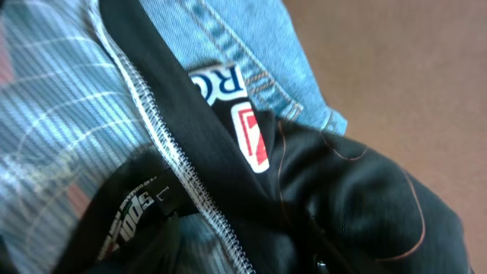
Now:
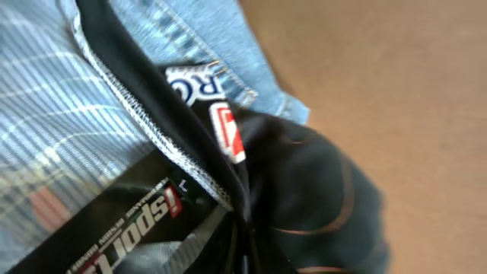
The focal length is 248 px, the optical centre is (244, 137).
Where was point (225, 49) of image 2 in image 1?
[274, 60]
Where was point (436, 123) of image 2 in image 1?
out of view
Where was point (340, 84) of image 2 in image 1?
[380, 95]
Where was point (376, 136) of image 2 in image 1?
[417, 151]
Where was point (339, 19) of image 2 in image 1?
[386, 28]
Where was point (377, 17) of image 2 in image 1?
[432, 26]
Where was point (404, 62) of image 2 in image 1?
[460, 73]
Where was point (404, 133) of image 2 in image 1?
[452, 148]
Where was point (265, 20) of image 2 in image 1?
[301, 28]
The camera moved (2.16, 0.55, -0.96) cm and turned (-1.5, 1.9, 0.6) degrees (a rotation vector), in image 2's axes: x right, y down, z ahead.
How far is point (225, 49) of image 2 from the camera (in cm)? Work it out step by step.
In image 1: (274, 60)
Lens distortion: small
Without the rotation = (274, 60) rotated by (1.5, -1.9, -0.6) degrees = (265, 53)
Shift in x = 265 - 225 = 40 px
Pixels from centre = 265 - 244 = 21 px
Depth = (focal length · move right - pixels from centre · move ahead) / shift = (248 · 2.16 - 21 · (-0.96)) / 40 = (535.68 - (-20.16)) / 40 = 555.84 / 40 = 13.9 cm
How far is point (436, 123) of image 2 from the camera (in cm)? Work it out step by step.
In image 1: out of view, so can't triangulate
Estimated depth ≈ 18.2 cm
